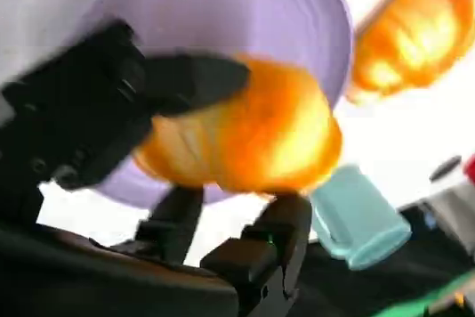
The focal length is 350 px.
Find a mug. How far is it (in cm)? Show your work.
Location: (357, 225)
Opposite edges: (325, 247), (382, 195)
Apparent size = √((382 − 325)² + (247 − 195)²) = 77 px
Real size ≈ 8.9 cm
Distance = focal length × real size ÷ apparent size = 350 × 8.9 ÷ 77 = 40.5 cm
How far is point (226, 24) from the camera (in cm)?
20.6
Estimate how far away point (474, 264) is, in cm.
93.1
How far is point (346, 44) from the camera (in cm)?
22.8
